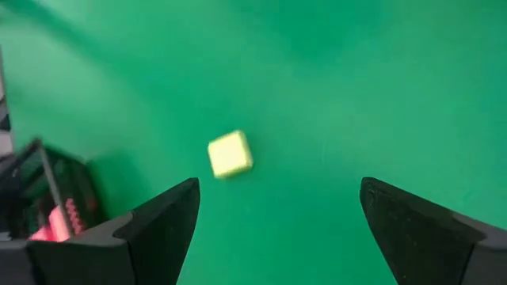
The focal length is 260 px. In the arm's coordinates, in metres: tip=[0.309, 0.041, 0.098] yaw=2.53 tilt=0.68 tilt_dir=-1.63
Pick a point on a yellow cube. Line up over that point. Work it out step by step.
Yellow cube: pixel (230, 154)
Spot straight below the gripper: (319, 191)
Offset right in the picture ≈ -0.068 m
Offset up in the picture ≈ 0.031 m
Picture right, in the arm's axes = (cos(yaw), sin(yaw)) = (cos(2.53), sin(2.53)) = (-0.819, 0.574)
Picture up, in the arm's axes = (-sin(yaw), cos(yaw)) = (-0.574, -0.819)
Move = offset right * picture right + offset up * picture up = -0.068 * (-0.819, 0.574) + 0.031 * (-0.574, -0.819) = (0.038, -0.064) m
Goal = tip + move = (0.309, 0.041) + (0.038, -0.064) = (0.347, -0.023) m
Length of the move = sqrt(0.038^2 + (-0.064)^2) = 0.074 m
Lined up already (within 0.02 m)? 0.074 >= 0.02, so no
